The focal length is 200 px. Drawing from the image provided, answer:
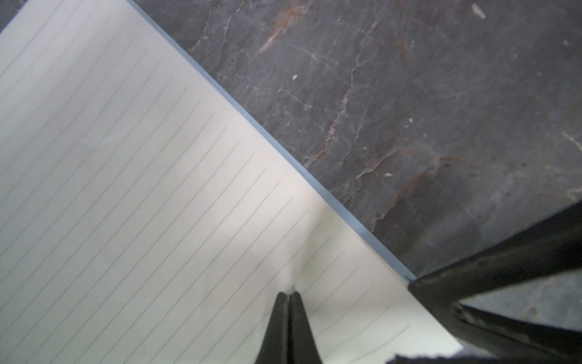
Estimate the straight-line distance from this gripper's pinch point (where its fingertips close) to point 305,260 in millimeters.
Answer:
18

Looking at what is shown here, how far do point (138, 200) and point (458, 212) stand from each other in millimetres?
159

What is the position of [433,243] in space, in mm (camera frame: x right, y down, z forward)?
(71, 27, 100)

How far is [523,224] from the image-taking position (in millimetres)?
99

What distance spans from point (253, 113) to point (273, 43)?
0.116ft

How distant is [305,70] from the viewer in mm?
104

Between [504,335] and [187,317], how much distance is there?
12.8 centimetres

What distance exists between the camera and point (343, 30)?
104 mm

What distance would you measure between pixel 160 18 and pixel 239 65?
48 millimetres

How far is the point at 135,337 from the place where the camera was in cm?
10.1

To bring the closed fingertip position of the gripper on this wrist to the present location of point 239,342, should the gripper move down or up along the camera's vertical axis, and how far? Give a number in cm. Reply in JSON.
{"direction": "down", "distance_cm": 2.1}

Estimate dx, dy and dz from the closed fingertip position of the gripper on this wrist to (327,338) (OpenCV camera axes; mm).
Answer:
(18, 18, 0)

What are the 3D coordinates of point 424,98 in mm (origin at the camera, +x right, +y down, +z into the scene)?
(68, -40, 102)

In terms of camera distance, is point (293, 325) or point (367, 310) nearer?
point (293, 325)

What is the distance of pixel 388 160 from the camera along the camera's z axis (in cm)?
10.1

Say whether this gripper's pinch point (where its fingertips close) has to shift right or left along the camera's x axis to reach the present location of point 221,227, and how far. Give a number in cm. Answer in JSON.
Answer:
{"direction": "left", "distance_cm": 3.3}

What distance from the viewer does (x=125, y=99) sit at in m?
0.105

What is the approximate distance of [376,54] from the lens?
0.338 feet

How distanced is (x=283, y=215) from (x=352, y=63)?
0.080 metres

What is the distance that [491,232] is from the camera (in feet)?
0.326

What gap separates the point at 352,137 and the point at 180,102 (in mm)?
89

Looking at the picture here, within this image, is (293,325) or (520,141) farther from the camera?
(520,141)

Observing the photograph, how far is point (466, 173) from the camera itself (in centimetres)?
10.0

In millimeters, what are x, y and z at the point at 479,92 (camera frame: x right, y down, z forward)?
(95, -43, 101)
